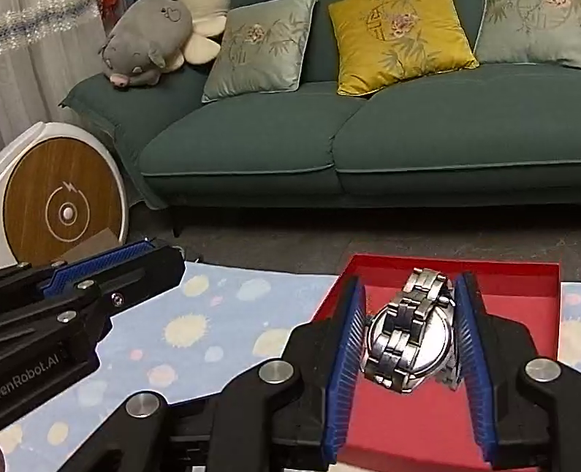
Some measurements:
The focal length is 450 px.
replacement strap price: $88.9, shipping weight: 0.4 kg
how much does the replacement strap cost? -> the replacement strap costs $88.9.
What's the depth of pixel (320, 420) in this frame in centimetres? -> 7.2 centimetres
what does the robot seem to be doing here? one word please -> grasping
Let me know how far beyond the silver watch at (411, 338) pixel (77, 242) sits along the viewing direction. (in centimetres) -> 118.3 centimetres
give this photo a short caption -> robot gripper holding a silver watch
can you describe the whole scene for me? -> a black gripper with blue ridged pads is holding a silver metal watch over a red tray, with another gripper arm reaching in from the left. the tray sits on a pale blue cloth with colorful spots. behind it there's a dark green sofa with cushions and a grey plush toy.
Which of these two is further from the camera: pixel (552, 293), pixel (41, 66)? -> pixel (41, 66)
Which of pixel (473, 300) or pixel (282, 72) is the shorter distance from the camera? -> pixel (473, 300)
